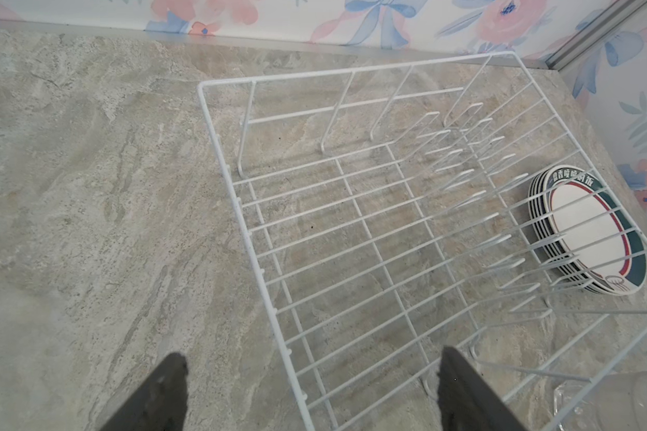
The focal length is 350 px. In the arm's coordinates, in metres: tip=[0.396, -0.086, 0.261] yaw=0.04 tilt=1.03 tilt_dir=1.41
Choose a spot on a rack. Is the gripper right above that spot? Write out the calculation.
Rack: pixel (385, 165)
Where the gripper would land: (213, 385)
Gap right in the picture ≈ 0.196 m
Gap up in the picture ≈ 0.237 m
Picture right, in the arm's axes = (cos(yaw), sin(yaw)) = (cos(0.04), sin(0.04)) = (0.999, 0.040)
Picture up, in the arm's axes = (-sin(yaw), cos(yaw)) = (-0.040, 0.999)
Move = gap right * picture right + gap up * picture up = 0.196 * (0.999, 0.040) + 0.237 * (-0.040, 0.999) = (0.186, 0.245) m
Target = tip + move = (0.396, -0.086) + (0.186, 0.245) = (0.582, 0.159) m
Distance to move = sqrt(0.186^2 + 0.245^2) = 0.308 m
Lined up (within 0.02 m)? 0.308 >= 0.02, so no
